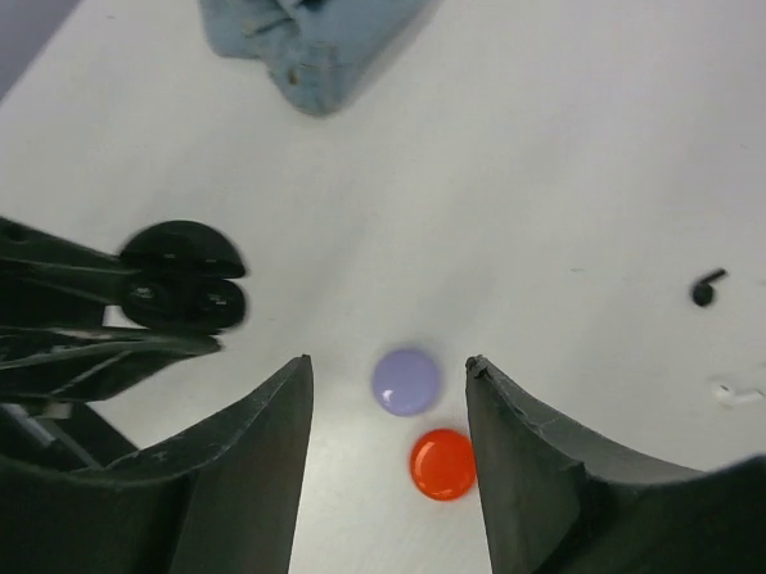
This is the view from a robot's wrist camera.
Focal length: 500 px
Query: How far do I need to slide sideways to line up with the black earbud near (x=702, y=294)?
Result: For the black earbud near (x=702, y=294): 218 mm to the right.
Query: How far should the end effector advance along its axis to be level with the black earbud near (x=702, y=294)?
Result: About 147 mm, forward only.
